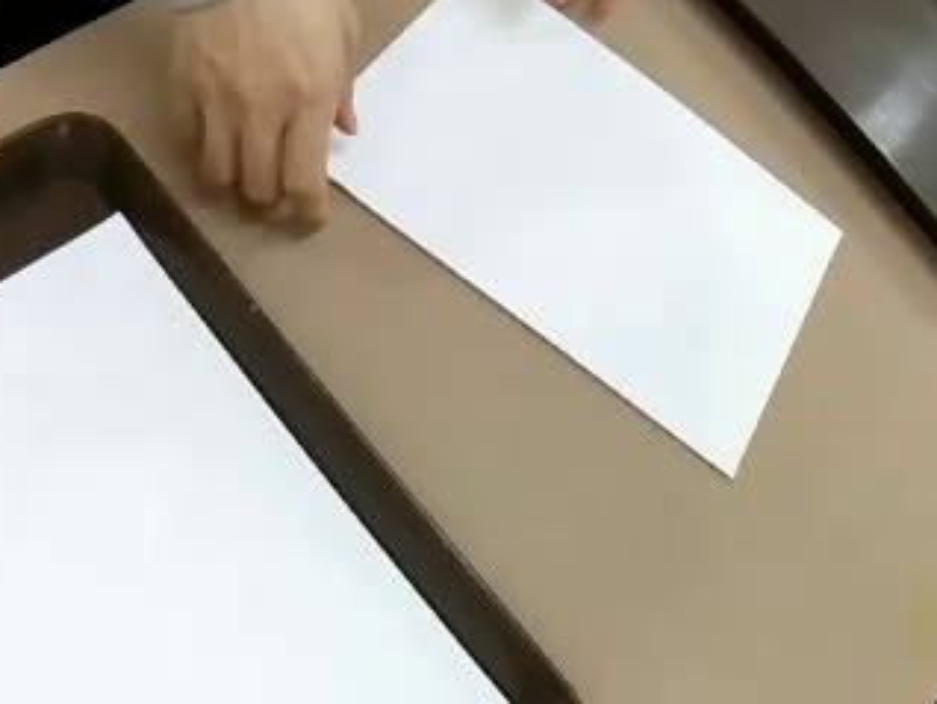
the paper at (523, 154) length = 30 cm
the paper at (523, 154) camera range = 59 cm
